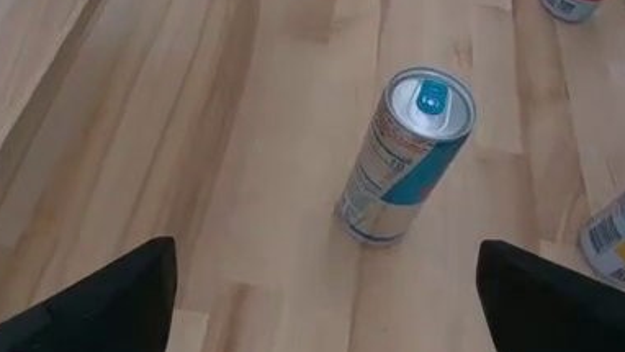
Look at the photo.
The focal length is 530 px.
Any teal-topped can in view? Answer yes or no. Answer: yes
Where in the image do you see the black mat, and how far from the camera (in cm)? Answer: I can't find the black mat in this picture.
